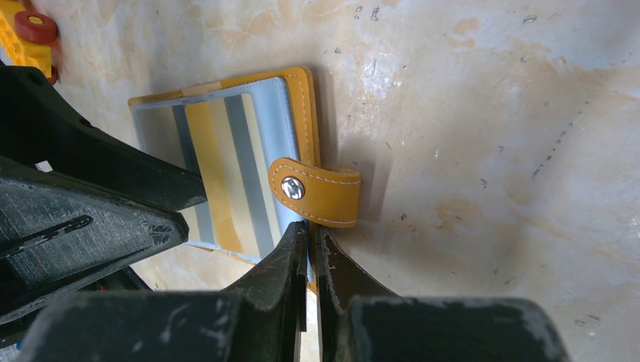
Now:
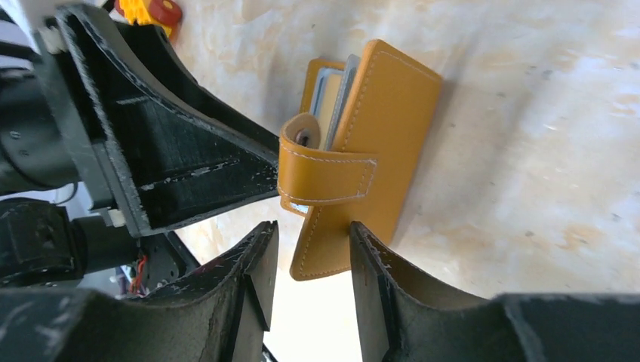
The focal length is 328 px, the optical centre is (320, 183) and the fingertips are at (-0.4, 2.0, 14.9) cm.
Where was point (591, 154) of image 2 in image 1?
[443, 108]
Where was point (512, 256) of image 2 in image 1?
[393, 245]
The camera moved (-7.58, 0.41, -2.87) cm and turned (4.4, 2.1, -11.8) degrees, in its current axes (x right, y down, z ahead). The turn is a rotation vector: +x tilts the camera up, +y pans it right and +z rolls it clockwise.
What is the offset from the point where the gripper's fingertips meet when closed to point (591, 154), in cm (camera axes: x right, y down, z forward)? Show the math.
Same point in image 1: (443, 108)
Lens distortion: small
Corrected for the turn = (443, 108) rotated by (-4.4, -2.1, 11.8) degrees = (438, 159)
Shift in x = 438 - 591 = -153 px
Pixels from centre = 438 - 320 = 118 px
Depth = (focal length * move right - pixels from centre * move ahead) / shift = (328 * (-7.58) - 118 * (-2.87)) / (-153) = (-2486.24 - (-338.66)) / (-153) = -2147.58 / (-153) = 14.0 cm
Right of the camera ≈ 11.8 cm
Down from the camera ≈ -1.2 cm
Offset = (right, down, depth) - fingertips = (11.8, -1.2, 14.0) - (-0.4, 2.0, 14.9) = (12.2, -3.2, -0.9) cm
Would the fingertips close on that exact spot? no
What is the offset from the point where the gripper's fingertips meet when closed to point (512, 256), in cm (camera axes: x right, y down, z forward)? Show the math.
Same point in image 1: (393, 245)
Lens distortion: small
Corrected for the turn = (393, 245) rotated by (-4.4, -2.1, 11.8) degrees = (365, 284)
Shift in x = 365 - 512 = -147 px
Pixels from centre = 365 - 320 = 45 px
Depth = (focal length * move right - pixels from centre * move ahead) / shift = (328 * (-7.58) - 45 * (-2.87)) / (-147) = (-2486.24 - (-129.15)) / (-147) = -2357.09 / (-147) = 16.0 cm
Right of the camera = (x - centre x) * depth / focal length = (512 - 320) * 16.0 / 328 = 9.4 cm
Down from the camera = (y - centre y) * depth / focal length = (256 - 183) * 16.0 / 328 = 3.6 cm
Offset = (right, down, depth) - fingertips = (9.4, 3.6, 16.0) - (-0.4, 2.0, 14.9) = (9.8, 1.6, 1.1) cm
Would the fingertips close on that exact spot? no
